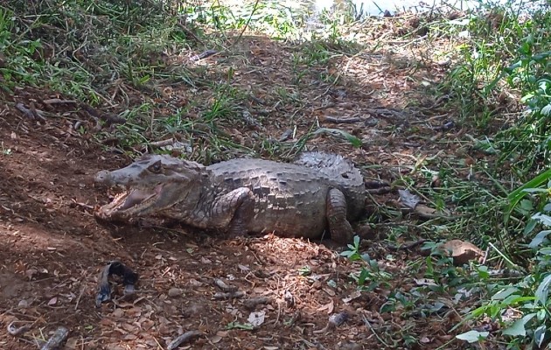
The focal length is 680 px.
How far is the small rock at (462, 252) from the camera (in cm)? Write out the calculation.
Endpoints: (440, 246), (485, 255)
Real size ≈ 24.9 cm
Apparent size = √((485 − 440)² + (255 − 246)²) = 46 px
Distance = focal length × real size / apparent size = 680 × 24.9 / 46 = 368.1 cm
